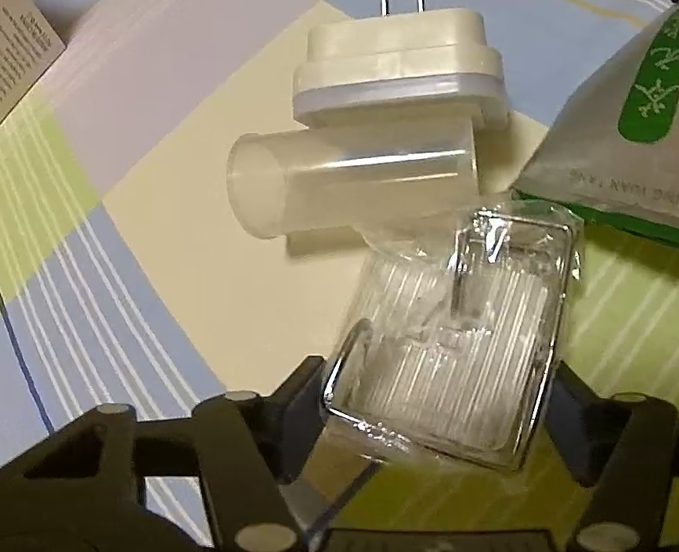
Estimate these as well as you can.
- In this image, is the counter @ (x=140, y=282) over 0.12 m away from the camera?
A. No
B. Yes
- B
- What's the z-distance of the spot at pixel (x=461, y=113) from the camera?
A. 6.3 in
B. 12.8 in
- A
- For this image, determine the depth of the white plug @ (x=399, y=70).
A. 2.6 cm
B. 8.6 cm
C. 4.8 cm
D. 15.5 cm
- D
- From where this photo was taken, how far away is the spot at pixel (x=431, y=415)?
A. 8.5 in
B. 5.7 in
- B
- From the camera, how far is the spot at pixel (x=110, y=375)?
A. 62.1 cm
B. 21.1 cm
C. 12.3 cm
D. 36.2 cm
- B
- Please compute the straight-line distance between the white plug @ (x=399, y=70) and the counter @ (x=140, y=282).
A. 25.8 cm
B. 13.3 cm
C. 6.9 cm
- B
